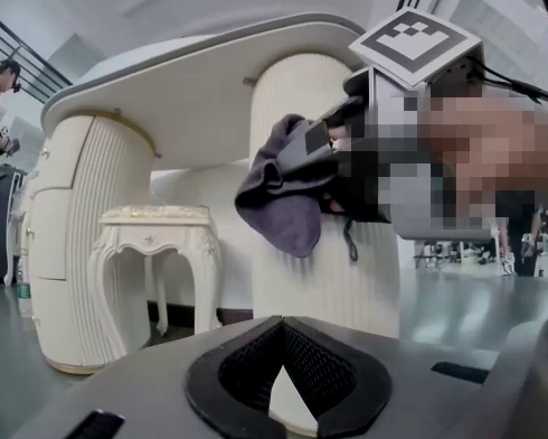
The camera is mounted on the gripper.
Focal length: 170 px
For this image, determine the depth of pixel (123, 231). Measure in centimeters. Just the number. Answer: 29
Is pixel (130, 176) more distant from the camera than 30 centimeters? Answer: yes
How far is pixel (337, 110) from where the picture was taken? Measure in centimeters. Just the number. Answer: 11
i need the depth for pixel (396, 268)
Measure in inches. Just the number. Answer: 8
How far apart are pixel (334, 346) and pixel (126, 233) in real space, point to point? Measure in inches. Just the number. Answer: 16
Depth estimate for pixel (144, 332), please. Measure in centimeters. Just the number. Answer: 41
